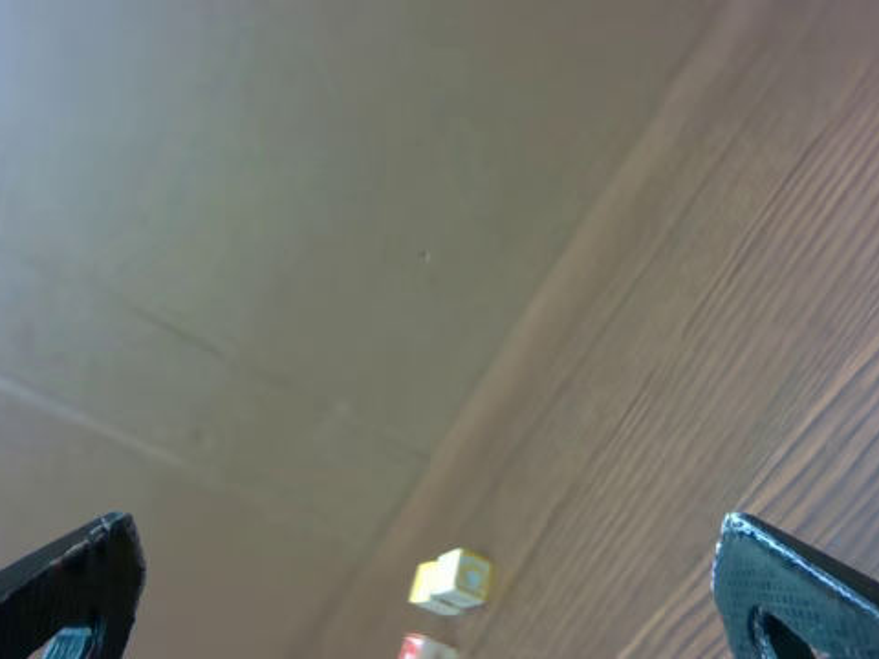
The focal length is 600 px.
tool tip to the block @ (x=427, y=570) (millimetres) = 398
